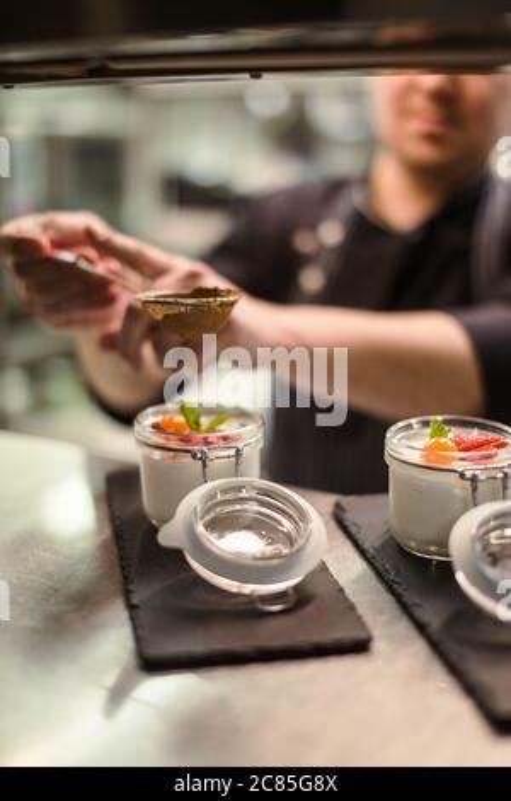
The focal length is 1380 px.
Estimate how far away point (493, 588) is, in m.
0.80
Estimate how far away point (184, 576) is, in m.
0.88
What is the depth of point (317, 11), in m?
0.71
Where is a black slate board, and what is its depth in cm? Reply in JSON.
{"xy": [210, 610], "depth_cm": 83.0}
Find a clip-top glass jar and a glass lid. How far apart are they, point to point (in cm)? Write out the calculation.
Clip-top glass jar: pixel (193, 455), depth ~ 91.3 cm
Glass lid: pixel (247, 532), depth ~ 85.7 cm
Offset in the image plane ~ 5.8 cm
Depth offset = 91.3 - 85.7 = 5.6 cm
Straight-line distance = sqrt(offset in the image plane**2 + depth offset**2) = sqrt(5.8**2 + 5.6**2) = 8.1 cm
